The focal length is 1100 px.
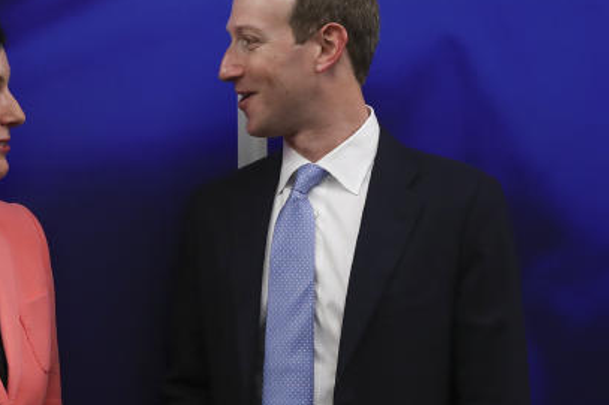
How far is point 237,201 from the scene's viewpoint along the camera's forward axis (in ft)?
6.64

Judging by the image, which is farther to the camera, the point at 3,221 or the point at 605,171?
the point at 605,171

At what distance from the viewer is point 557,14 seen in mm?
2364

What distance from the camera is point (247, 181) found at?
6.73 ft

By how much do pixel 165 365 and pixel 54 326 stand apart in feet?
1.08

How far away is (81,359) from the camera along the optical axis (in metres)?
2.23

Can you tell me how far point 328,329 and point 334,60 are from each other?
1.58 ft

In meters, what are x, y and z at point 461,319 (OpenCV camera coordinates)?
(0.26, 0.19, 1.84)

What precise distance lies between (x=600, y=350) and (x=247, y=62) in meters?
0.99

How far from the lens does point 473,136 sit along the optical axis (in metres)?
2.34

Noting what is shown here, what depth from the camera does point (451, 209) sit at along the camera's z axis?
6.13 ft

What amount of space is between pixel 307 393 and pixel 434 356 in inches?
8.6

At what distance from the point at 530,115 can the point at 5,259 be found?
113 cm

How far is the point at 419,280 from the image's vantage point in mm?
1826

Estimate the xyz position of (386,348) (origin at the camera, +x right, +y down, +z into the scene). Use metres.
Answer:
(0.13, 0.24, 1.80)

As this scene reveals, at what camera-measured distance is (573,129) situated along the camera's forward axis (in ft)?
7.75

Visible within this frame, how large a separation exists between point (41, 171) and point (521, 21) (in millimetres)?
1044

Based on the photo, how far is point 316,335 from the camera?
6.03 feet

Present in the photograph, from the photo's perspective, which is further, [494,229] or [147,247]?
[147,247]

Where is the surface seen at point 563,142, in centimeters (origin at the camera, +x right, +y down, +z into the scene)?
(54, -12, 236)
